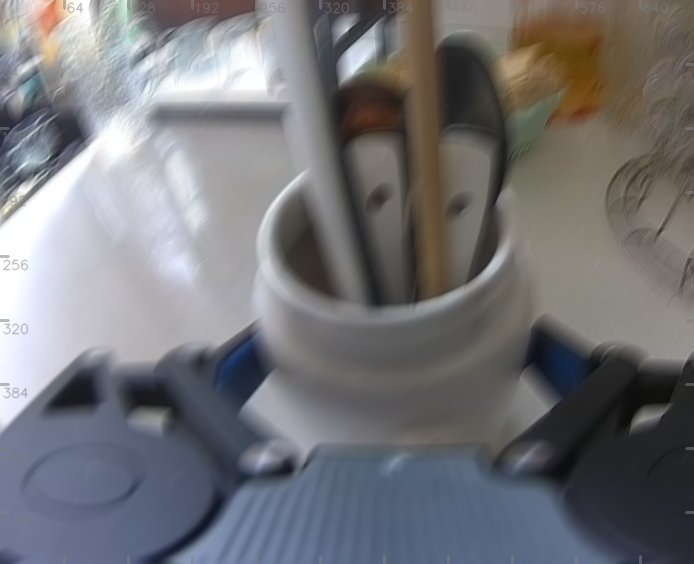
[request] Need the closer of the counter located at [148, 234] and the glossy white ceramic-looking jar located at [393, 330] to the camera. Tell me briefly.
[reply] Closer: the glossy white ceramic-looking jar
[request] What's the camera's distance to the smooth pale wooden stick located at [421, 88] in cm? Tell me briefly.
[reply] Close to 8.1 cm.
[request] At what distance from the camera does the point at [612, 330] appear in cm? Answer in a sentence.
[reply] The camera is 21.4 cm from the point at [612, 330].
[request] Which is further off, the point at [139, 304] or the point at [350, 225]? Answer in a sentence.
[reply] It would be the point at [139, 304].
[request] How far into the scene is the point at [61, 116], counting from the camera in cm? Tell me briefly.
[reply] About 59.7 cm.
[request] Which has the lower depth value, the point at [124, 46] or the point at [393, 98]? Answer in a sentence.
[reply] It looks like the point at [393, 98] is nearer.
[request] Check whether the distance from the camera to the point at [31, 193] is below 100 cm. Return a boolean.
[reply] True
